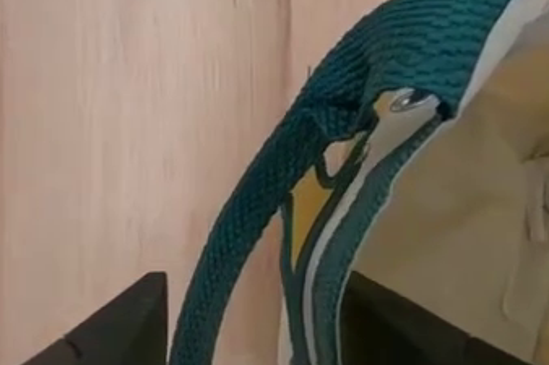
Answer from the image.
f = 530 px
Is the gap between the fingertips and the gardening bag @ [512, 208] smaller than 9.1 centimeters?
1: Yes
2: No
2: No
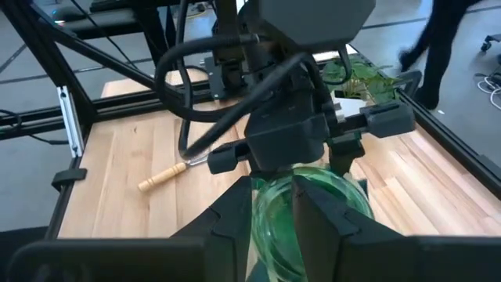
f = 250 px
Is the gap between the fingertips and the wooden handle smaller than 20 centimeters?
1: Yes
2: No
2: No
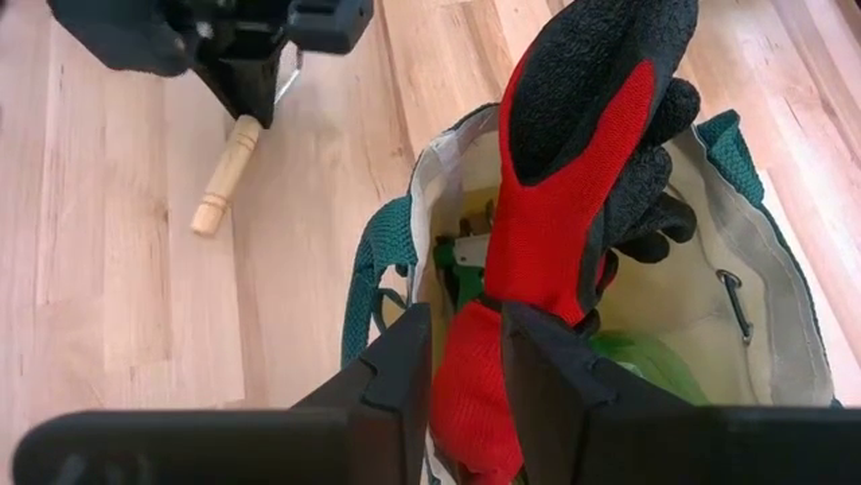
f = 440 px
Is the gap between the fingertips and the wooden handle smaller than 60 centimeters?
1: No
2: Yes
2: Yes
